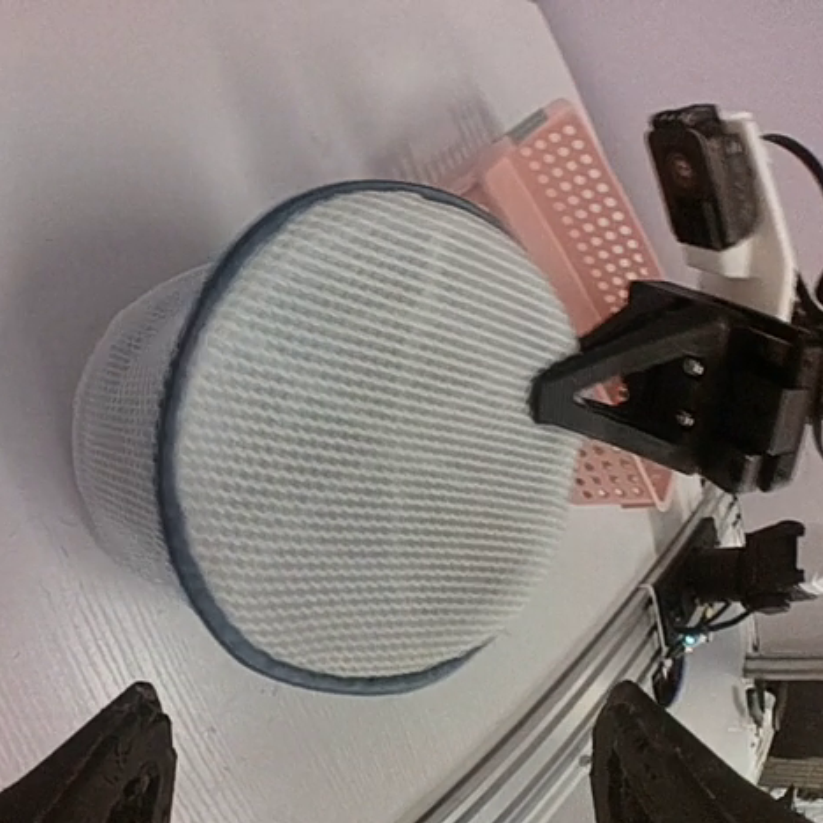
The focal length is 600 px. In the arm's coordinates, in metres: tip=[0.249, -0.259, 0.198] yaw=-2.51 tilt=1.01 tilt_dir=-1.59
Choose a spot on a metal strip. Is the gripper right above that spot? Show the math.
Metal strip: at (512, 792)
Where the gripper would land: (84, 629)
Gap right in the image ≈ 0.289 m
Gap up in the image ≈ -0.130 m
Image right, in the arm's axes = (cos(yaw), sin(yaw)) = (cos(-2.51), sin(-2.51)) = (-0.807, -0.590)
Image up, in the arm's axes = (-sin(yaw), cos(yaw)) = (0.590, -0.807)
Move = gap right × image right + gap up × image up = 0.289 × (-0.807, -0.590) + (-0.130) × (0.590, -0.807) = (-0.310, -0.066) m
Goal = tip + move = (0.249, -0.259) + (-0.310, -0.066) = (-0.061, -0.325) m
Length of the move = √((-0.310)² + (-0.066)²) = 0.317 m
Lined up (within 0.02 m)? 0.317 ≥ 0.02, so no
